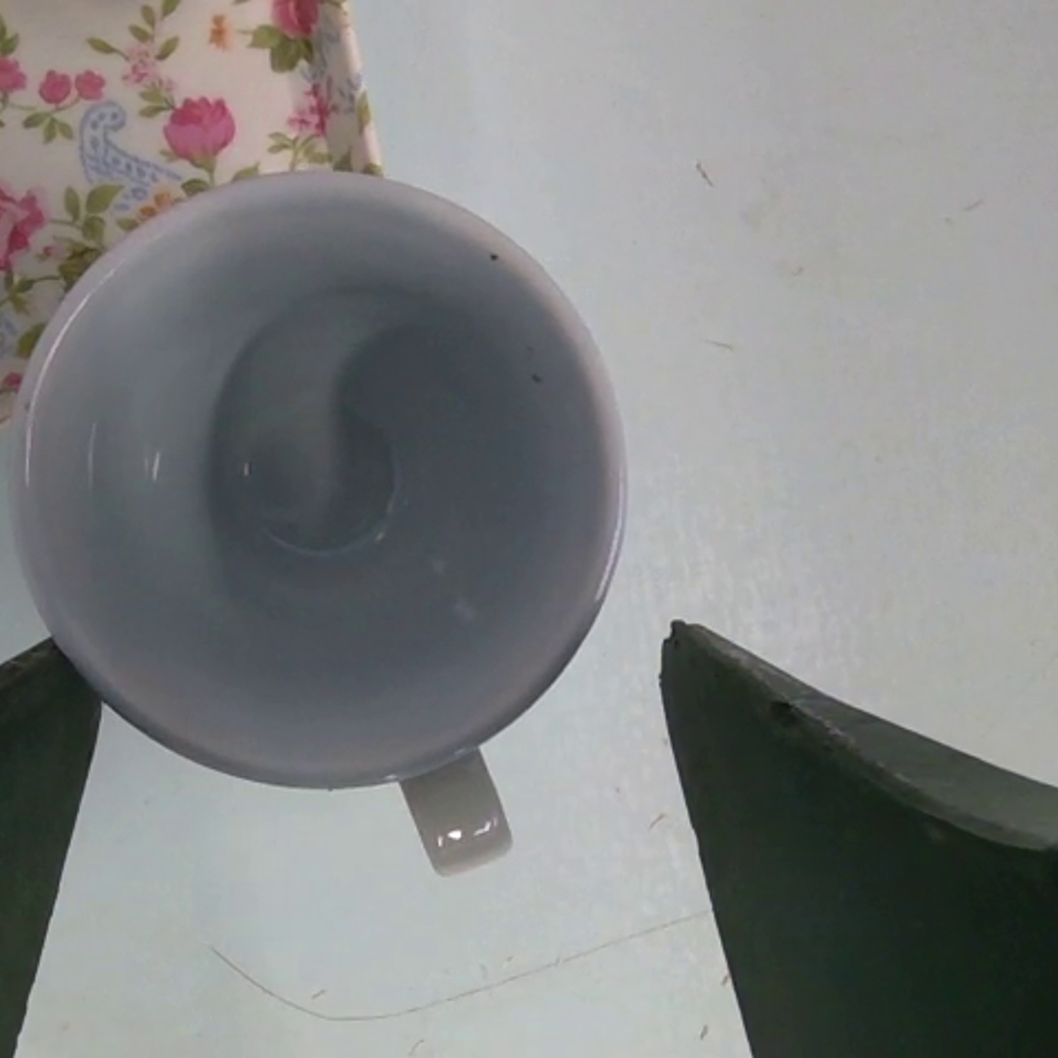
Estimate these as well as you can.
Am I right that the mug at (318, 472) is wider than 20 cm?

No

Which of the two, the mug at (318, 472) or the tray, is further from the camera?

For the mug at (318, 472) versus the tray, the deeper object is the tray.

